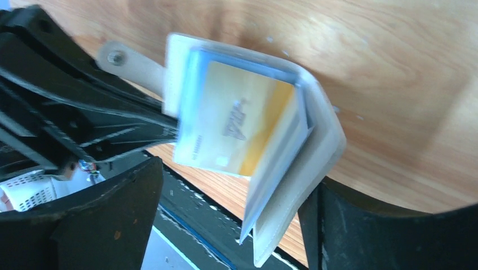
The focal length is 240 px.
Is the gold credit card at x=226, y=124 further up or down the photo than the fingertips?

Up.

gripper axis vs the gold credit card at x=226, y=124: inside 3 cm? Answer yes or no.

Yes.

